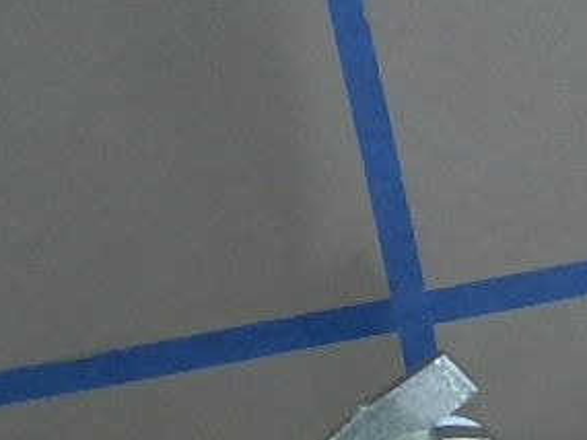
How far does pixel [21, 420] lie from the point of view of this shot, in centimeters? A rough figure will do.
29 cm

Where in the image do you see a tape cross, and how far from the camera (in centimeters)? (Use 'N/A' if it's out of view.)
[410, 301], 27 cm

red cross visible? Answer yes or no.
no

